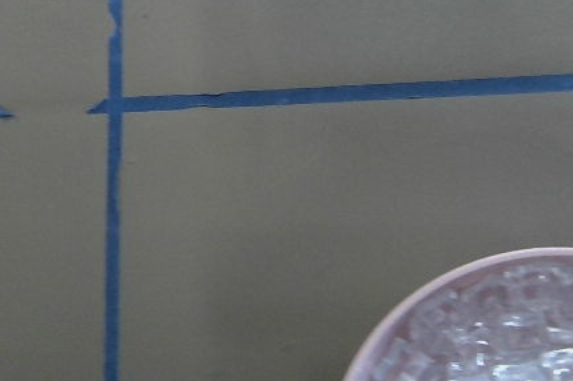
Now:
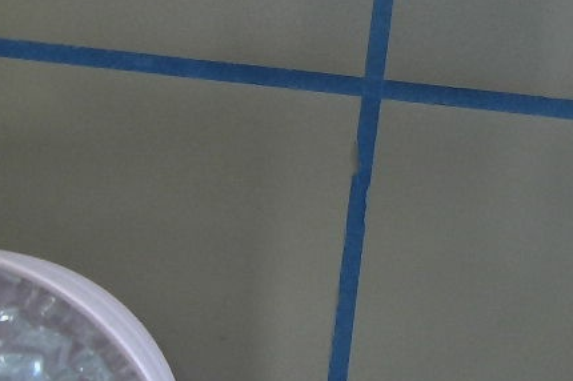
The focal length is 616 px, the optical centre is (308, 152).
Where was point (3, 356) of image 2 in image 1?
[550, 354]
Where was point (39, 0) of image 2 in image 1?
[465, 43]
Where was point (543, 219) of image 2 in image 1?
out of view
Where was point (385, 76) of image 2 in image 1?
out of view
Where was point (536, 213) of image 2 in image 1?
out of view
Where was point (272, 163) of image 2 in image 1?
out of view
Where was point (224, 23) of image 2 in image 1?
out of view
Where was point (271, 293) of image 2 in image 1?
out of view
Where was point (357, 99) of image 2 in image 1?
out of view
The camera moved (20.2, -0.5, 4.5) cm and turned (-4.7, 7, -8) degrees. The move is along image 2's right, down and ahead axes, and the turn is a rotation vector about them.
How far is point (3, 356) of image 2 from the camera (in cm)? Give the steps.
Match in image 1: (550, 354)
Lens distortion: small
With the camera's turn undone = (550, 354) rotated by (4.7, -7, 8) degrees = (437, 318)
Disparity in x = 437 - 3 = 434 px
Pixels from centre = 437 - 308 = 129 px
Depth = (focal length · move right - pixels from centre · move ahead) / disparity = (616 · 20.2 - 129 · 4.5) / 434 = (12443.2 - 580.5) / 434 = 11862.7 / 434 = 27.3 cm
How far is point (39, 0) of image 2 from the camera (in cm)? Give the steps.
Match in image 1: (465, 43)
Lens distortion: small
With the camera's turn undone = (465, 43) rotated by (4.7, -7, 8) degrees = (406, 11)
Disparity in x = 406 - 39 = 367 px
Pixels from centre = 406 - 308 = 98 px
Depth = (focal length · move right - pixels from centre · move ahead) / disparity = (616 · 20.2 - 98 · 4.5) / 367 = (12443.2 - 441) / 367 = 12002.2 / 367 = 32.7 cm
